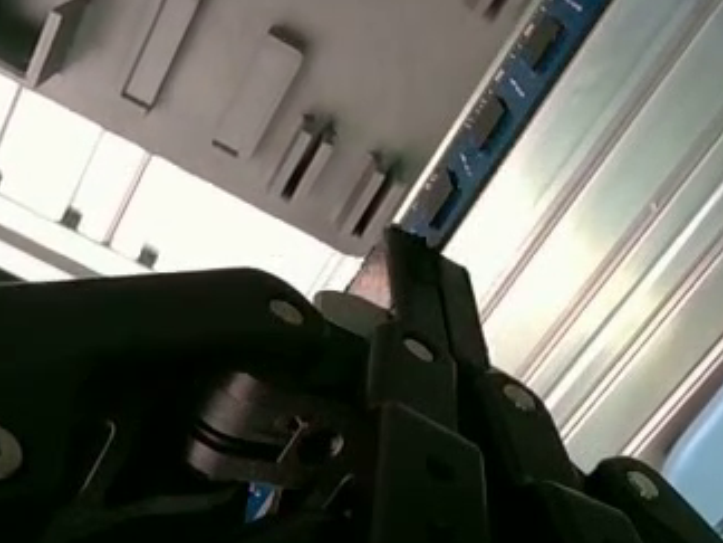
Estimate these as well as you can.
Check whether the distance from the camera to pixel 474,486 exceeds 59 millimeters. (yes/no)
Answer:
Yes.
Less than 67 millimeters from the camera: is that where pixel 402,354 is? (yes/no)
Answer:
No.
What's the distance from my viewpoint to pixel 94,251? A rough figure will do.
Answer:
About 431 millimeters from the camera.
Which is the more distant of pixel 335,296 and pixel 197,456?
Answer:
Pixel 335,296, I'd say.
